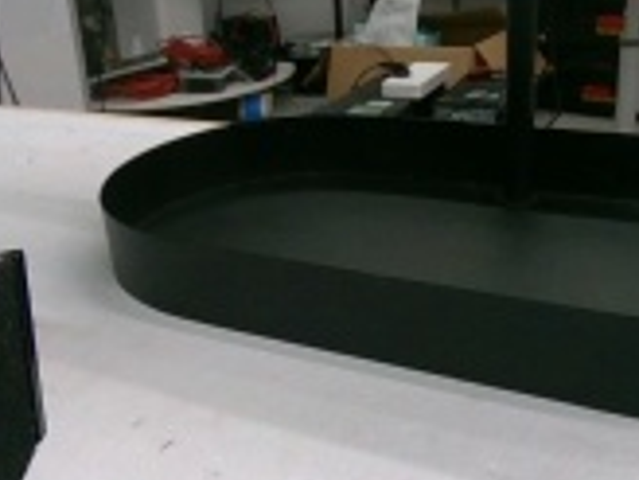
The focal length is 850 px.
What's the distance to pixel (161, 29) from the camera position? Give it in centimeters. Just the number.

292.0

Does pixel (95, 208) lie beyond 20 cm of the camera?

Yes.

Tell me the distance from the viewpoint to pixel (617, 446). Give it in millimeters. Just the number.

211

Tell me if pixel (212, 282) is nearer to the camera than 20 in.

Yes.

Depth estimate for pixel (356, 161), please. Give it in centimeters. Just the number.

40.5

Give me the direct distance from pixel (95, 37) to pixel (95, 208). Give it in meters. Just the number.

2.645

